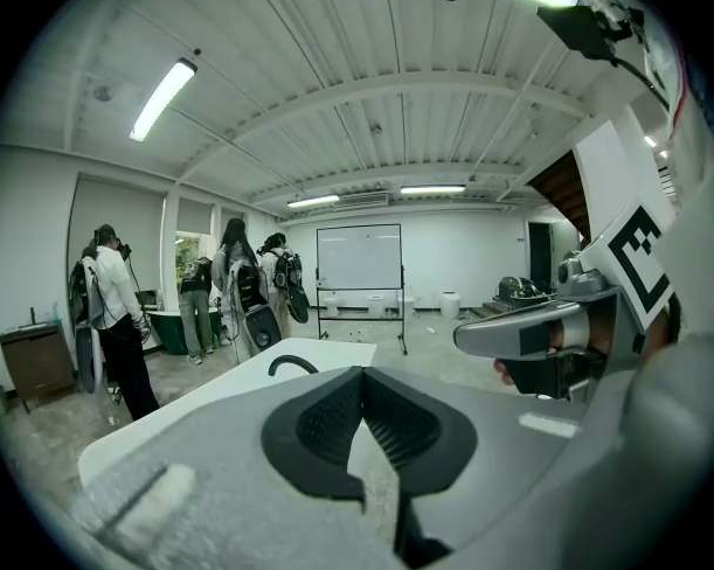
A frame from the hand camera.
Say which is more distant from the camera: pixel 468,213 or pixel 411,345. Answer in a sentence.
Pixel 468,213 lies farther out.
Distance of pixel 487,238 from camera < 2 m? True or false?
false
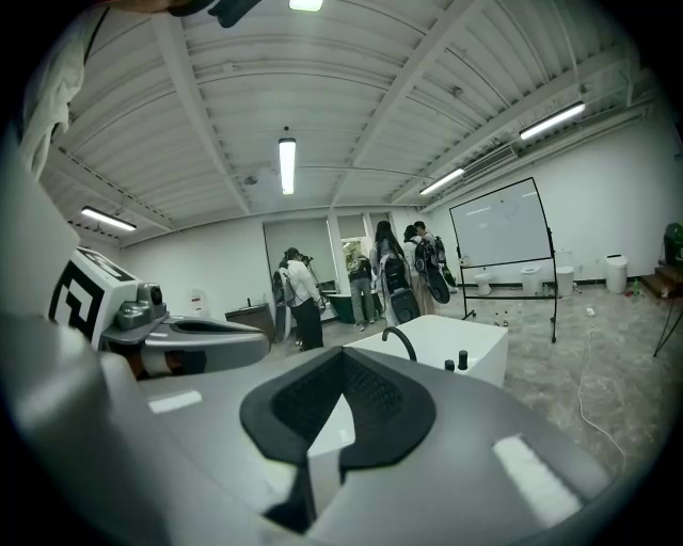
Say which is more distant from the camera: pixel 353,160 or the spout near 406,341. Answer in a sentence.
Pixel 353,160 lies farther out.
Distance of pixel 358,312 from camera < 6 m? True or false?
true
